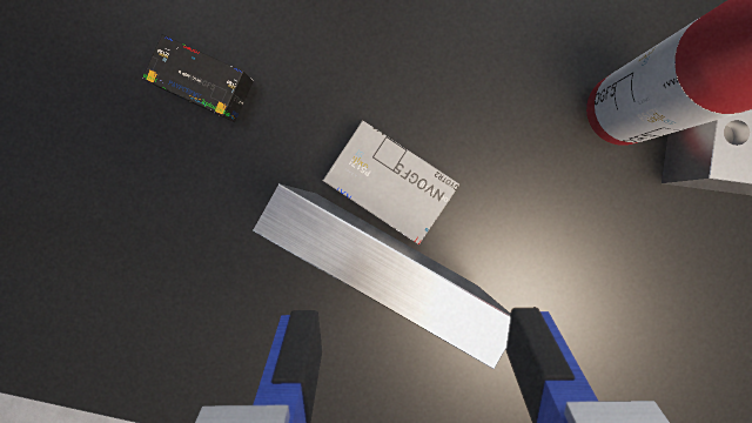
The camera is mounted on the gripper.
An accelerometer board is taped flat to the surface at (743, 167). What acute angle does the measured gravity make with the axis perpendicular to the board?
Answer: approximately 0 degrees
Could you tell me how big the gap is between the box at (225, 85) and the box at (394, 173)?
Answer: approximately 10cm
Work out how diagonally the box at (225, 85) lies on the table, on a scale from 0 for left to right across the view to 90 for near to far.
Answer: approximately 25 degrees
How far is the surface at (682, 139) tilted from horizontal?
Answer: approximately 90 degrees
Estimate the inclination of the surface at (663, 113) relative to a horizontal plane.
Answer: approximately 90 degrees
